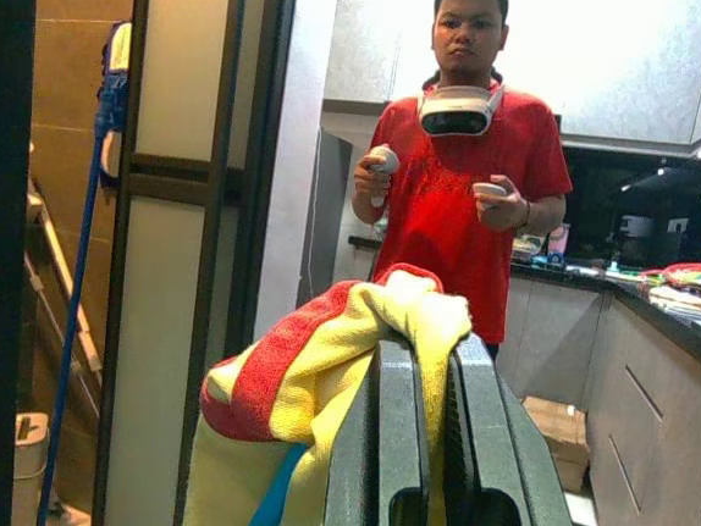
Is pixel [390, 491] less than 30 mm away from where the picture was taken? Return JSON.
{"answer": false}
Which object lies further away from the lens, pixel [490, 67] or pixel [345, 402]? Return JSON.
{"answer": "pixel [490, 67]"}
How far is pixel [403, 494] from where the picture was taken? Answer in mm. No need to be exact. Return JSON.
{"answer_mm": 64}
Kindly provide the distance between pixel [319, 45] and pixel [486, 110]. Answer in mm. No need to be exact. Return JSON.
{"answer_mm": 482}
Find the real distance, not the image one, between pixel [490, 67] and pixel [277, 253]. Answer in mm. No need to be exact. Return JSON.
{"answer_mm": 646}
